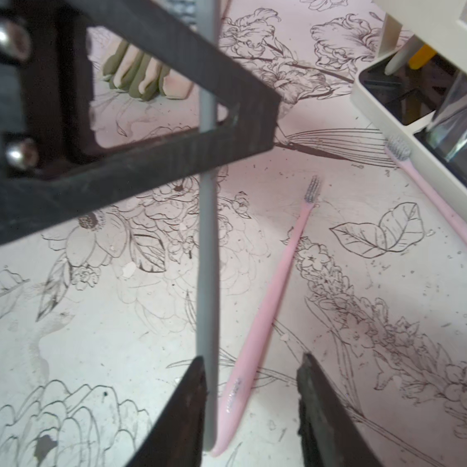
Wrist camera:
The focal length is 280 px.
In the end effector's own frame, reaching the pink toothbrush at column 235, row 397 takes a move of 1.1 centimeters left, 8.1 centimeters down and 4.3 centimeters forward.
